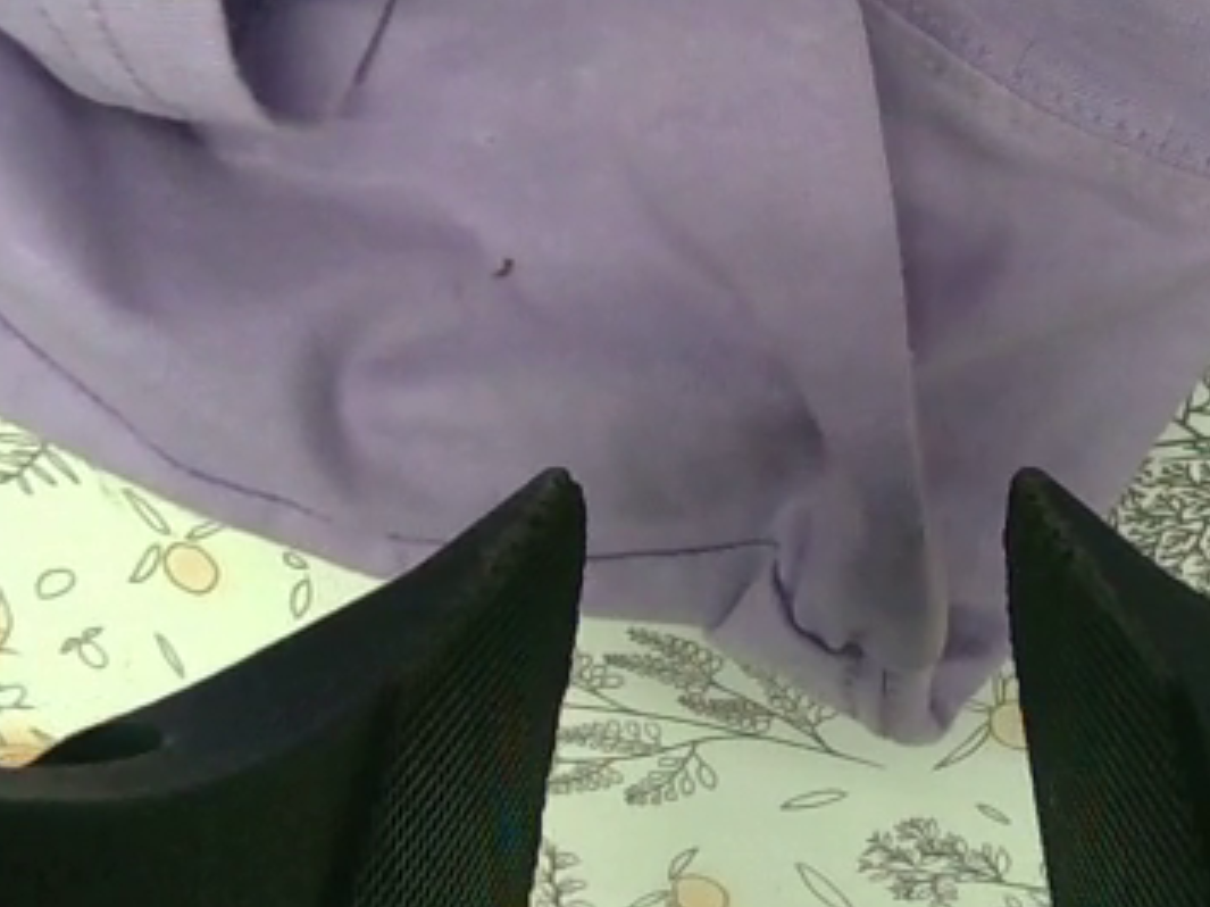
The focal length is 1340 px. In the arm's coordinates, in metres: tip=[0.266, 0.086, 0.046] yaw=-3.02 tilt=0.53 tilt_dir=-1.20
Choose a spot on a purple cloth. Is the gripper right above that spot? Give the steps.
Purple cloth: at (727, 5)
Going straight down, the gripper lands at: (814, 424)
Gap right in the image ≈ -0.011 m
Gap up in the image ≈ 0.051 m
Image right, in the arm's axes = (cos(yaw), sin(yaw)) = (cos(-3.02), sin(-3.02)) = (-0.993, -0.121)
Image up, in the arm's axes = (-sin(yaw), cos(yaw)) = (0.121, -0.993)
Move = gap right × image right + gap up × image up = -0.011 × (-0.993, -0.121) + 0.051 × (0.121, -0.993) = (0.017, -0.049) m
New position = tip + move = (0.266, 0.086) + (0.017, -0.049) = (0.283, 0.037) m
Length of the move = √(0.017² + (-0.049)²) = 0.052 m
Lined up (within 0.02 m)? 0.052 ≥ 0.02, so no
